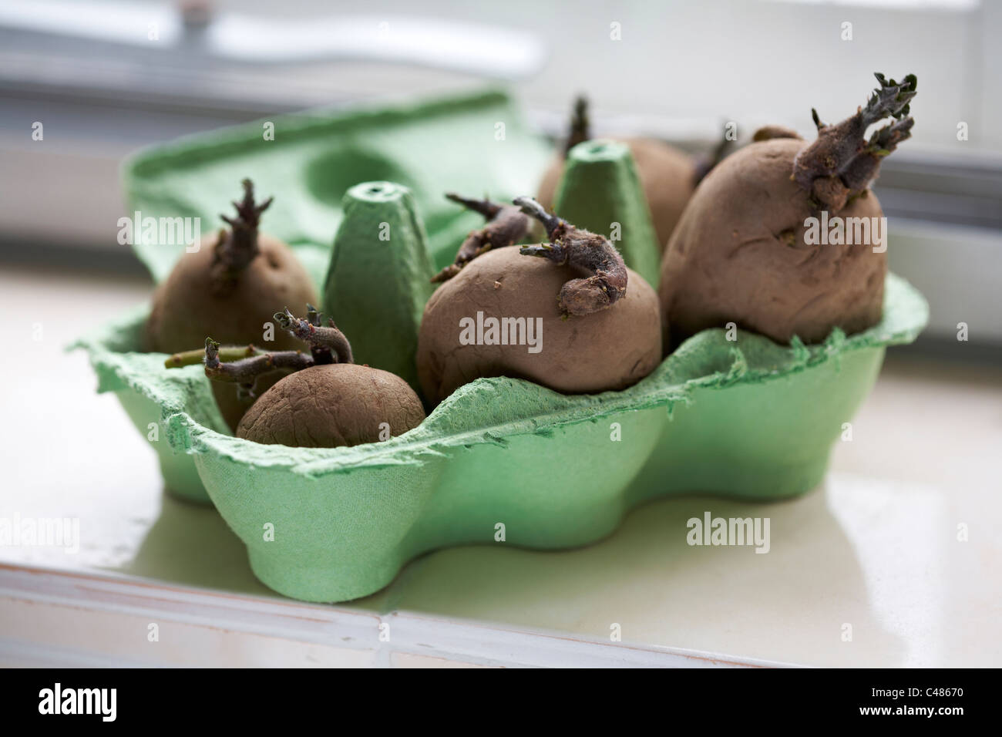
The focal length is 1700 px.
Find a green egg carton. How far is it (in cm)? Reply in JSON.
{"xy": [484, 420], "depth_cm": 33.8}
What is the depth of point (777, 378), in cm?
36.2
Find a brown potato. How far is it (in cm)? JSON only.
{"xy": [561, 336], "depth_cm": 34.3}
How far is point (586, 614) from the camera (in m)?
0.358
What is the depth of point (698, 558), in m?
0.378
